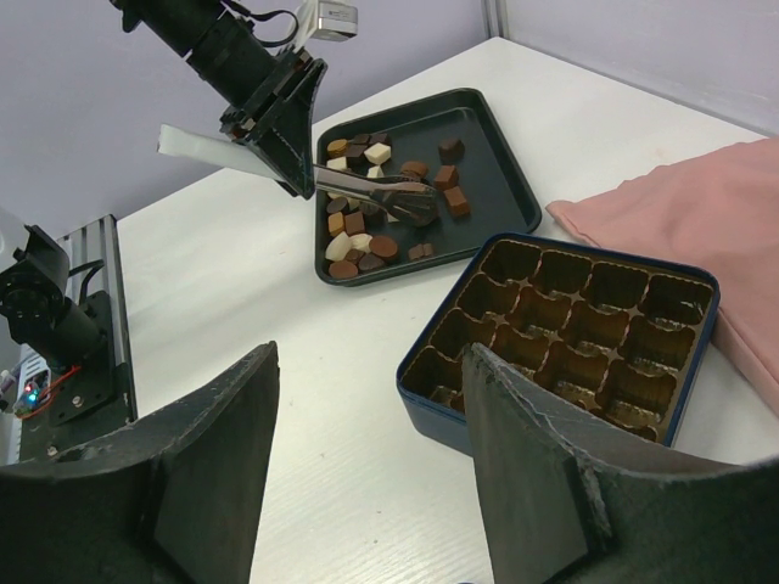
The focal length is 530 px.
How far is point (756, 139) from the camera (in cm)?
54.5
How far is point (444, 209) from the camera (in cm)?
60.2
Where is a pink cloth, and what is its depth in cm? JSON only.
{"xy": [769, 212], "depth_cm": 42.7}
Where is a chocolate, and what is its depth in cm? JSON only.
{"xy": [450, 146], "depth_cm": 67.0}
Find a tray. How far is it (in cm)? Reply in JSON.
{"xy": [594, 316], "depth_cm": 39.7}
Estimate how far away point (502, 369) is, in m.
0.117
